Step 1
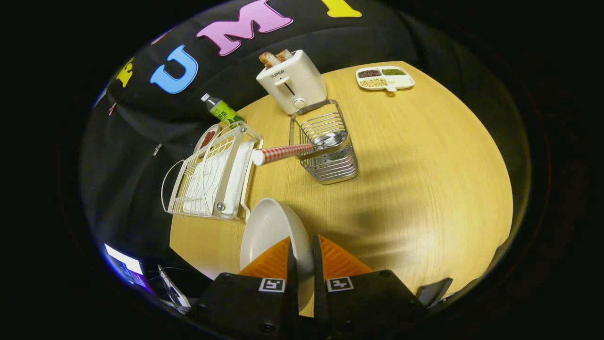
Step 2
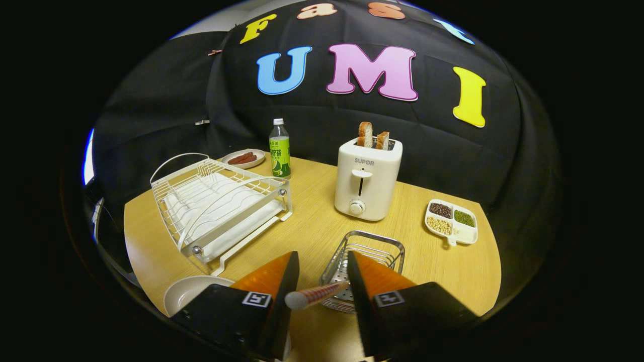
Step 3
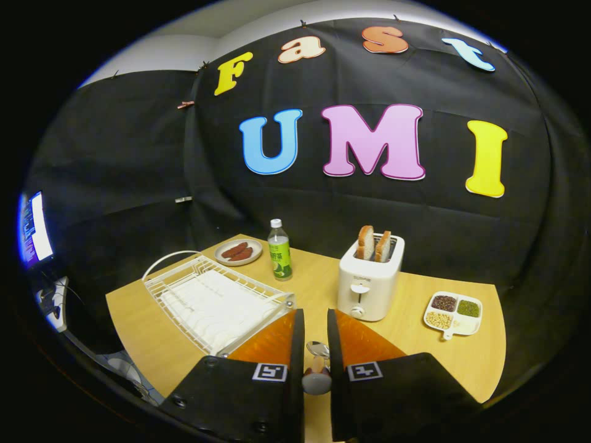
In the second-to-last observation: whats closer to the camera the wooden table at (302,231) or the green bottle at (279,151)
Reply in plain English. Out of the wooden table at (302,231) and the green bottle at (279,151), closest to the camera is the wooden table.
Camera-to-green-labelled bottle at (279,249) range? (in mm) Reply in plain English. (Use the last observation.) From the look of it, the green-labelled bottle at (279,249) is 544 mm from the camera.
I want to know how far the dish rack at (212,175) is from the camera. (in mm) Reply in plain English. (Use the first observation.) The range from the camera to the dish rack at (212,175) is 423 mm.
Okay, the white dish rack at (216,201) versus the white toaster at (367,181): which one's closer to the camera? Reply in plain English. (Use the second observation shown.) In the comparison between the white dish rack at (216,201) and the white toaster at (367,181), the closer to the camera is the white toaster.
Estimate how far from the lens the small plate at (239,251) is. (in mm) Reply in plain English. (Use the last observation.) The camera sees the small plate at (239,251) at a depth of 761 mm.
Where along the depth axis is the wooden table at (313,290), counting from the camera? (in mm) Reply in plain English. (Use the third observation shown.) The wooden table at (313,290) appears at a camera distance of 532 mm.
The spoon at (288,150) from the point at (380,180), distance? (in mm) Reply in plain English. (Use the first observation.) The estimated distance from the point at (380,180) to the spoon at (288,150) is 152 mm.
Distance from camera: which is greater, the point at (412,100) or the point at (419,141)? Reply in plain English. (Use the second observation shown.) Of the point at (412,100) and the point at (419,141), the more remote from the camera is the point at (419,141).
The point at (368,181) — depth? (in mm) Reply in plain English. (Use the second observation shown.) The point at (368,181) appears at a camera distance of 293 mm.
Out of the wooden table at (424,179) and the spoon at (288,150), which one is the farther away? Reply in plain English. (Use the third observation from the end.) Comparing the spoon at (288,150) and the wooden table at (424,179), the more distant object is the wooden table.
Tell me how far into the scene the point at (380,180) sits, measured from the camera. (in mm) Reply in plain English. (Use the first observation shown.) The point at (380,180) sits 213 mm from the camera.
